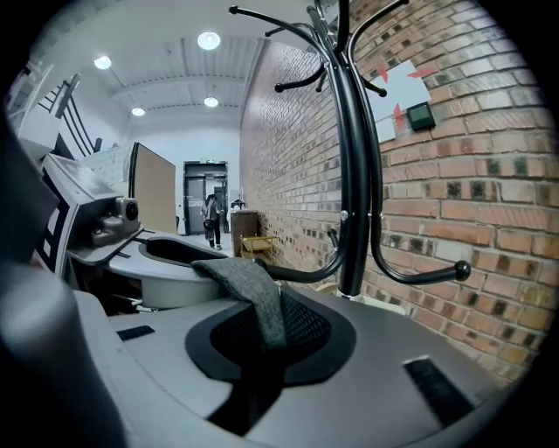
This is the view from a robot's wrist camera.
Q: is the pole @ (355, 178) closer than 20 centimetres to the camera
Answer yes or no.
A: yes
